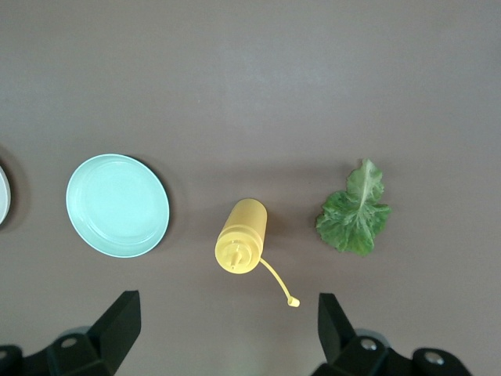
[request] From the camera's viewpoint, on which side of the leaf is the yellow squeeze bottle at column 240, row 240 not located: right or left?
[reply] right
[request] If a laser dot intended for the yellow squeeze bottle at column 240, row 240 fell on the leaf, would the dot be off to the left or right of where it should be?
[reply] right
